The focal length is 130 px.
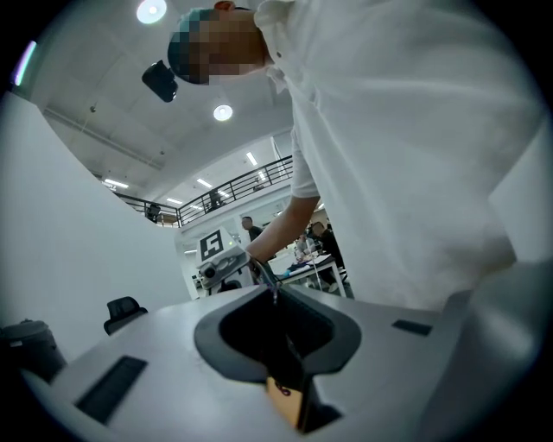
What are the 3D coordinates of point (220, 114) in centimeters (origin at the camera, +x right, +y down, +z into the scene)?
(-145.9, -291.6, 282.7)

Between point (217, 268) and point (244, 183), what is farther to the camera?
point (244, 183)

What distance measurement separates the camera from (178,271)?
7.139 feet

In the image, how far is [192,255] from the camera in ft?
19.930

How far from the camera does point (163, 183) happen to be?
4579 mm

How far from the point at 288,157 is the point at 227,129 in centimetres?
242.2

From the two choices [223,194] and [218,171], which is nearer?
[223,194]

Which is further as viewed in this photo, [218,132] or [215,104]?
[218,132]

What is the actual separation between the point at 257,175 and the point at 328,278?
377.6 cm

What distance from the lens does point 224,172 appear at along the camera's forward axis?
586.7 cm

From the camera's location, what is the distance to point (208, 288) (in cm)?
20.8

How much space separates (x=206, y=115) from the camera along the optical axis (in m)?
3.420

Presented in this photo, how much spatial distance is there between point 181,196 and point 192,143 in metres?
3.069

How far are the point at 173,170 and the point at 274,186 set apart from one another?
4340 mm

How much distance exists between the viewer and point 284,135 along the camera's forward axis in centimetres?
417.9

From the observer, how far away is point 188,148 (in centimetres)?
408.8

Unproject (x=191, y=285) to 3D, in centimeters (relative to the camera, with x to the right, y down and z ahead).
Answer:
(-337.9, 263.8, 448.5)
